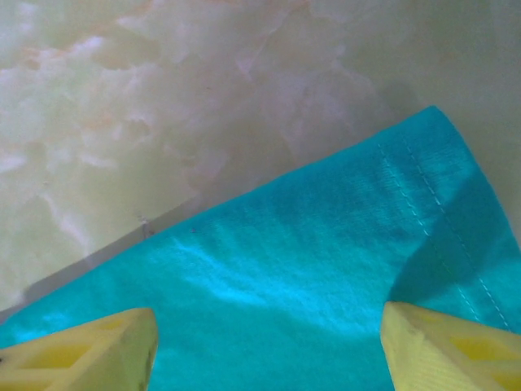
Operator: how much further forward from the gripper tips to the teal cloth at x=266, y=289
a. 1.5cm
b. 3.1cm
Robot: a
